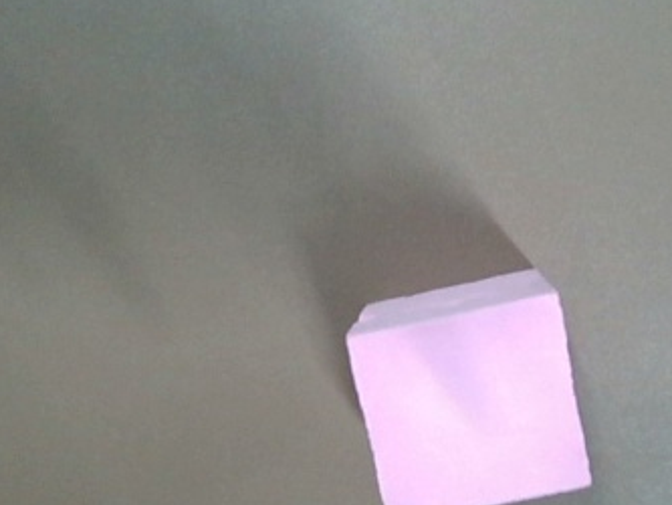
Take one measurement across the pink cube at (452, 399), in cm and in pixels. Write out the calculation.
True size ≈ 6.1 cm
Edges: (364, 417), (571, 376)
Apparent size = √((571 - 364)² + (417 - 376)²) = 211 px
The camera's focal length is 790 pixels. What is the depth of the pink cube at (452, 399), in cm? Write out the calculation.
Distance = focal length · true size / apparent size = 790 · 6.1 / 211 = 22.8 cm
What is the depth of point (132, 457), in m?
0.296
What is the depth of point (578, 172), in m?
0.270
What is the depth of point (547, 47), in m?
0.262
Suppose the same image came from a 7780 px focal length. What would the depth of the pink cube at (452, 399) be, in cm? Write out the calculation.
Distance = focal length · true size / apparent size = 7780 · 6.1 / 211 = 224.9 cm
